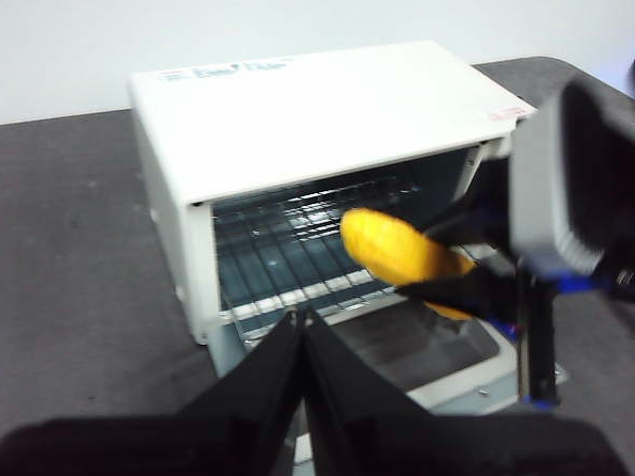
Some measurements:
Operator: Toward the corn seen at (x=396, y=254), does the oven seen at (x=315, y=116) need to move up or down in the image?
Robot: down
Operator: If I jog the gripper right, will it be heading away from the corn seen at (x=396, y=254)?
Robot: no
Operator: Determine whether the oven seen at (x=315, y=116) lies to the right or left of the gripper in image coordinates.
Robot: right
Operator: Suppose the gripper extends 57 cm forward. Do the fingertips end up short of the point level with the oven seen at (x=315, y=116)?
Robot: no
